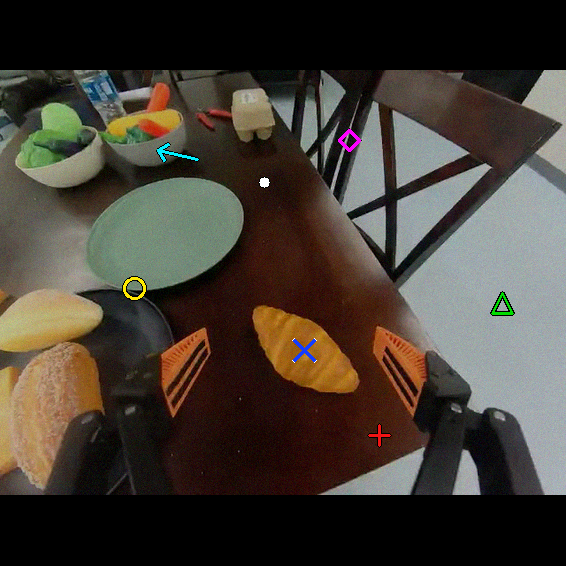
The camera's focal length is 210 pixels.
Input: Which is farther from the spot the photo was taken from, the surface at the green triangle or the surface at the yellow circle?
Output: The surface at the green triangle.
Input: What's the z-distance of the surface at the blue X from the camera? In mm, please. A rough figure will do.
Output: Approx. 217 millimeters.
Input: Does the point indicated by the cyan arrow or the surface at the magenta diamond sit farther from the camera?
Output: The surface at the magenta diamond.
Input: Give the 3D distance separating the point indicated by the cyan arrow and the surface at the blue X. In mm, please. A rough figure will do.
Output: Approx. 456 millimeters.
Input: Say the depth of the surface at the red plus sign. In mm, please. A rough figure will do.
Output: Approx. 213 millimeters.
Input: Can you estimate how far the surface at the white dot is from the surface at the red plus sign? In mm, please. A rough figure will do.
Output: Approx. 446 millimeters.
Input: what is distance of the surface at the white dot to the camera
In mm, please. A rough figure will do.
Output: Approx. 424 millimeters.
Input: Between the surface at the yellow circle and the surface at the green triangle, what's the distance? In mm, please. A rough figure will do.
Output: Approx. 1505 millimeters.
